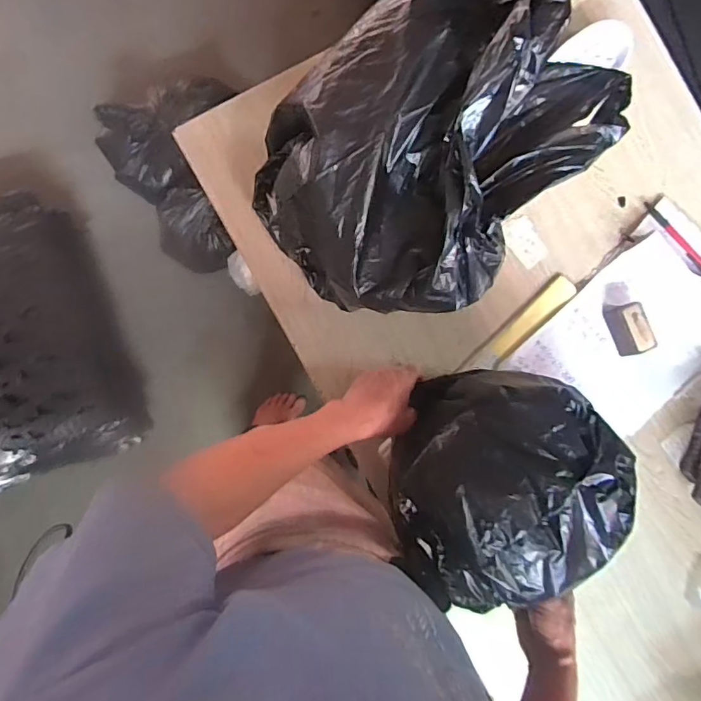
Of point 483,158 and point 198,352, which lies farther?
point 198,352

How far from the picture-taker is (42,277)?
121.2 centimetres

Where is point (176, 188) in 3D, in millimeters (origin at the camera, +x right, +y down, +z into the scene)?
(-426, -397, 1228)

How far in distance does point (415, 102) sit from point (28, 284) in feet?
3.650

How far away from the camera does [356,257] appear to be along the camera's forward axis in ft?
1.669

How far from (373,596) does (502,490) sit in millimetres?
201

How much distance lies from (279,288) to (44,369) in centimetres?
83.4

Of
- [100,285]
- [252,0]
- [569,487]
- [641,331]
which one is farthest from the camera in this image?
[252,0]

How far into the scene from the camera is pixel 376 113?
1.515 ft

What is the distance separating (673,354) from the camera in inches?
27.17

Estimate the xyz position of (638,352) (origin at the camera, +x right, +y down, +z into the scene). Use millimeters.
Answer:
(385, 3, 670)

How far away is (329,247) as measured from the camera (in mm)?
518

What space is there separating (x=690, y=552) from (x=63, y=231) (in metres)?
1.399

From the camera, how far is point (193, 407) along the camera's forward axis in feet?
4.397

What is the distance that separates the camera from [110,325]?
130.7 cm

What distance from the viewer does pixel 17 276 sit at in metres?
1.192

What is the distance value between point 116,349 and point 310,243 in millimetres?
972

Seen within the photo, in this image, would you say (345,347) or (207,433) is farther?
(207,433)

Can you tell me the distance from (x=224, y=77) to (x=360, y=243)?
1.053 meters

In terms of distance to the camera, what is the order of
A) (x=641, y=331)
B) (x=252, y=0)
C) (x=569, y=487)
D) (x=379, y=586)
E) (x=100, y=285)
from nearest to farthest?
(x=379, y=586) → (x=569, y=487) → (x=641, y=331) → (x=100, y=285) → (x=252, y=0)

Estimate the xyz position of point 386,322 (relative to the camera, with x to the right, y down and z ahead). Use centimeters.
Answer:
(4.9, -3.8, 68.2)

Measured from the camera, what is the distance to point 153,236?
1315 millimetres

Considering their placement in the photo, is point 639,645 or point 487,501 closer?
point 487,501
